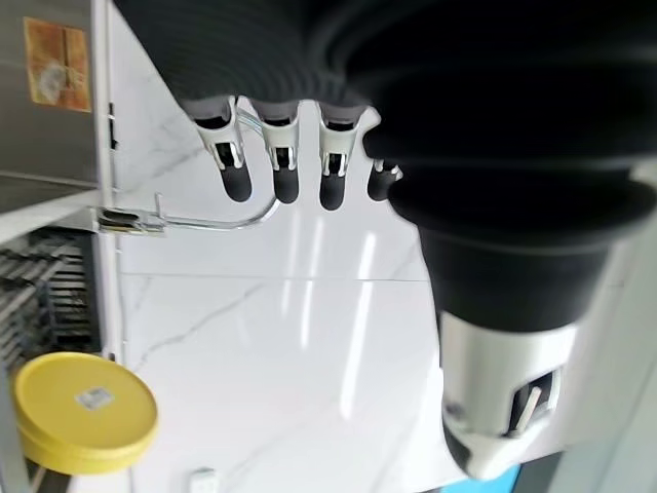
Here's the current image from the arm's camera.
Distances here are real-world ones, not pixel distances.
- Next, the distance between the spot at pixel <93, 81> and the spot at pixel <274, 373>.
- around 737 mm
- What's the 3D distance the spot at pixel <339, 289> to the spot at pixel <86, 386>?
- around 581 mm
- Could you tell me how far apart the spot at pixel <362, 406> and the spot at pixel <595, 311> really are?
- around 965 mm
